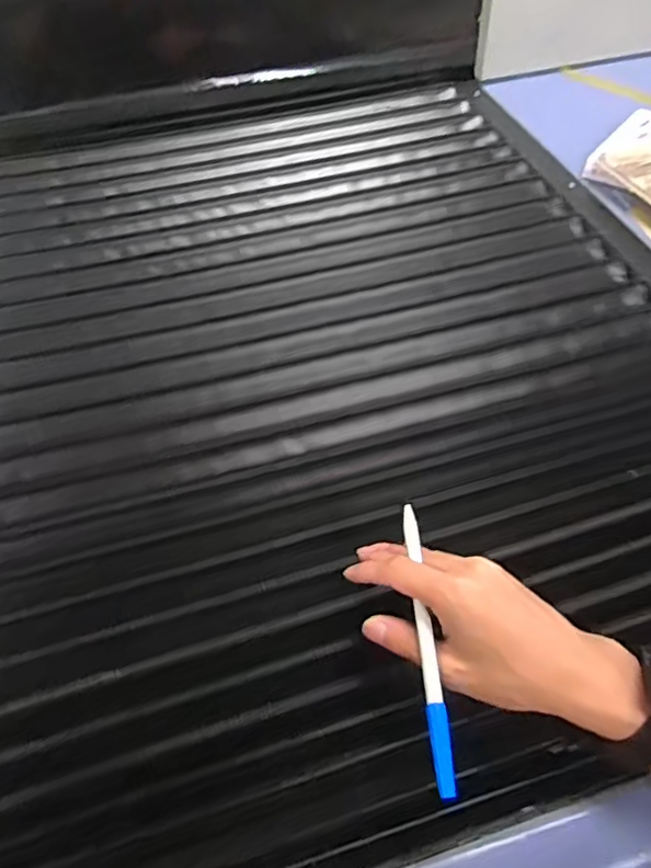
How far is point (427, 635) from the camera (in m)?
0.381
